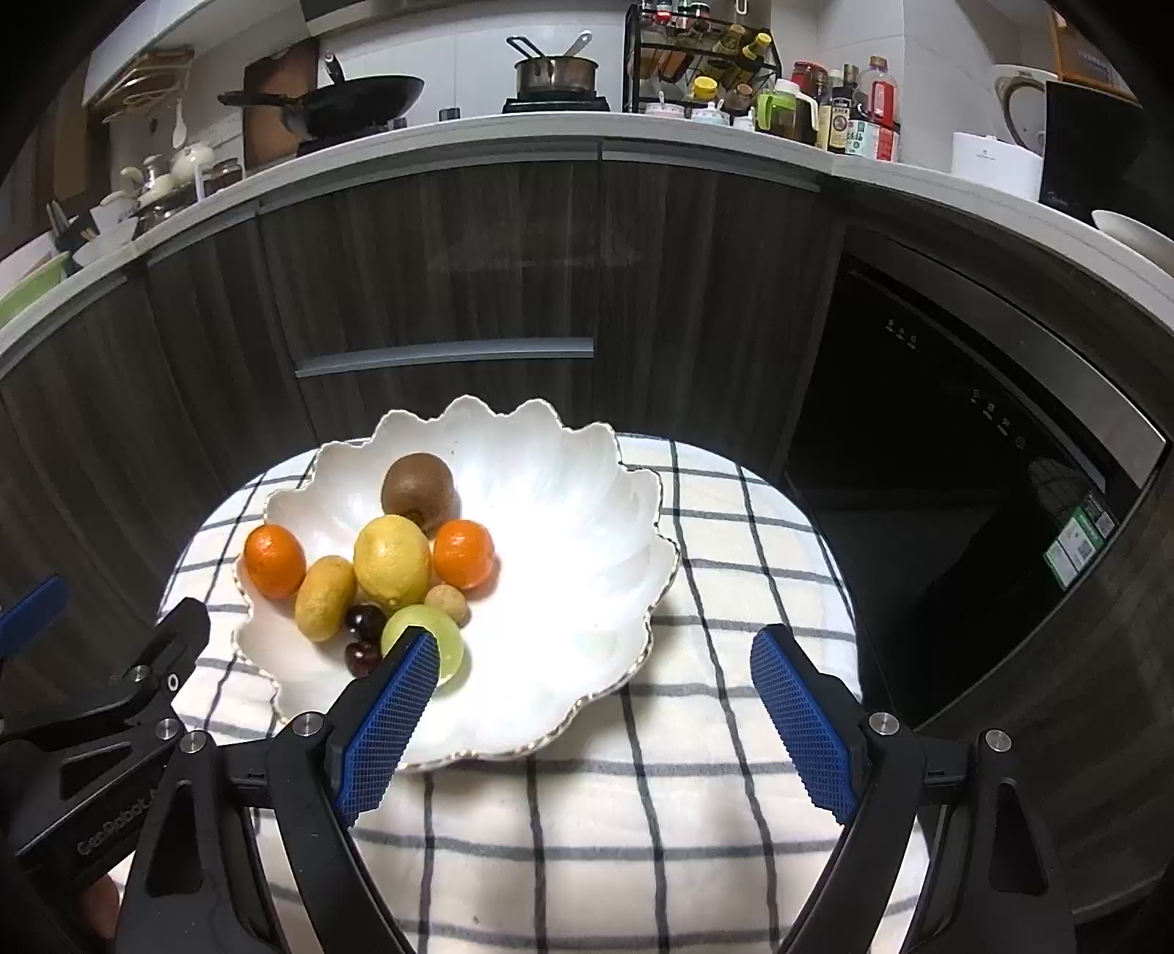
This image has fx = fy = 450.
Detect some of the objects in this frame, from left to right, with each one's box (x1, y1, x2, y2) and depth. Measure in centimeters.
- white scalloped bowl: [234, 396, 679, 771], 31.3 cm
- yellow oval fruit: [294, 556, 357, 642], 23.2 cm
- yellow oval fruit: [354, 515, 431, 610], 25.6 cm
- green round fruit: [380, 605, 464, 686], 23.4 cm
- brown kiwi: [381, 453, 458, 534], 30.7 cm

